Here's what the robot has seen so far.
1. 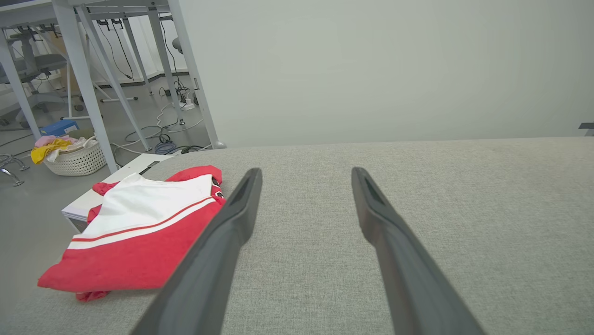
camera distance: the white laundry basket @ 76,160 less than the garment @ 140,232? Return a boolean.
False

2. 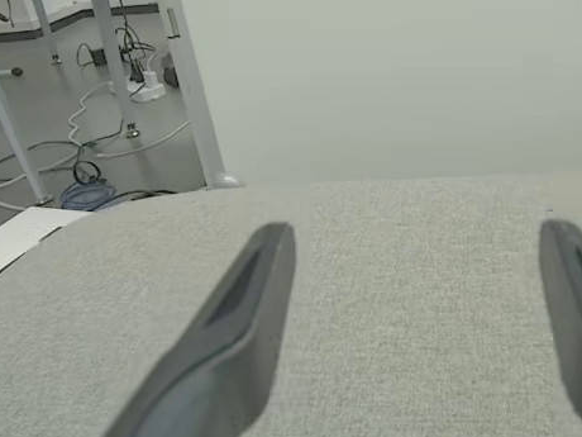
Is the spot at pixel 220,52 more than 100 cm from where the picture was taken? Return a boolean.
False

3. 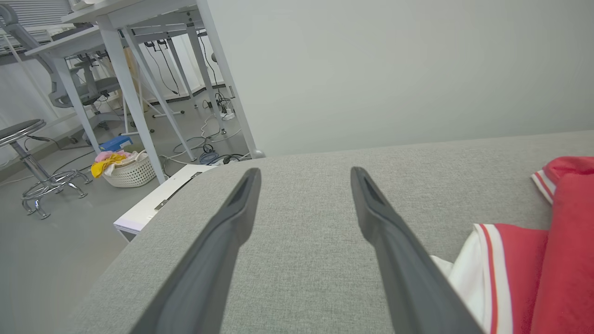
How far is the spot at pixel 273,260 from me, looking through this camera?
23.5 cm.

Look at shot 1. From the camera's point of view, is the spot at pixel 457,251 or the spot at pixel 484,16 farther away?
The spot at pixel 484,16.

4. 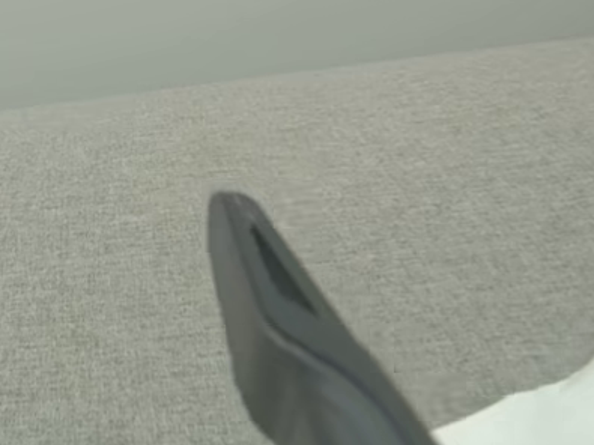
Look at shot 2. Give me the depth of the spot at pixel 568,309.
8.3 cm.

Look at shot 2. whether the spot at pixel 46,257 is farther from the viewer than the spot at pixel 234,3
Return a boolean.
False

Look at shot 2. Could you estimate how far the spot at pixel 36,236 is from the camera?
92.5 cm.

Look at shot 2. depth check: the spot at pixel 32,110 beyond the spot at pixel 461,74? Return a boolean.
True

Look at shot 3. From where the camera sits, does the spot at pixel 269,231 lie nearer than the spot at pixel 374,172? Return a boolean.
True

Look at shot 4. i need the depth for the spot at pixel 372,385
7.8 cm.

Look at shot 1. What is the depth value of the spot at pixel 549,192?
29.5 cm.

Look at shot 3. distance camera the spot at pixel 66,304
69.2 cm.

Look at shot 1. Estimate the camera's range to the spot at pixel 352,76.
60.4 cm.

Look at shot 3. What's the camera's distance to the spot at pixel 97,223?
101.5 cm.

